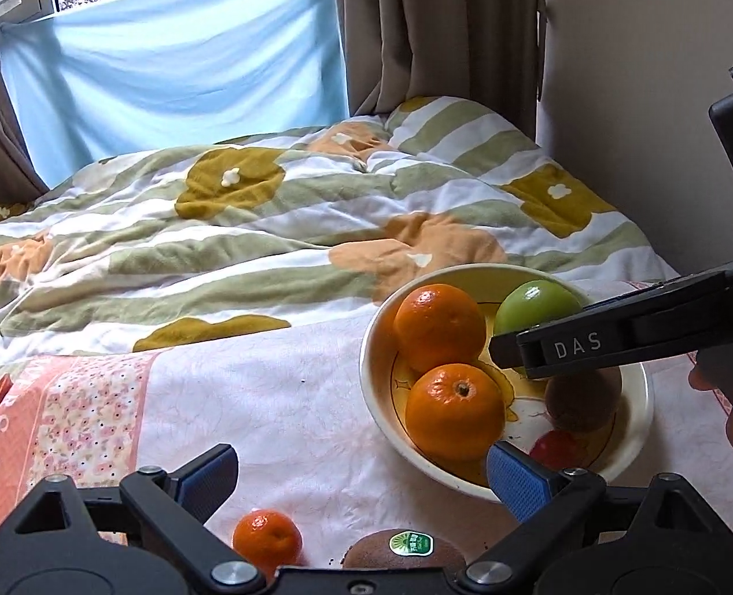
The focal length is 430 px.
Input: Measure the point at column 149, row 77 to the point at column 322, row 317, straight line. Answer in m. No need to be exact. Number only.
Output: 1.17
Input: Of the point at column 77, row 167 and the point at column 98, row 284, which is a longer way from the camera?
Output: point at column 77, row 167
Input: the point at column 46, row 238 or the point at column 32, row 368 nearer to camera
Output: point at column 32, row 368
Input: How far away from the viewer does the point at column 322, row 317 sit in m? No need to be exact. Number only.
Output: 0.62
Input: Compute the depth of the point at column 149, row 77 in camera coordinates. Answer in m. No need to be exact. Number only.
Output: 1.18
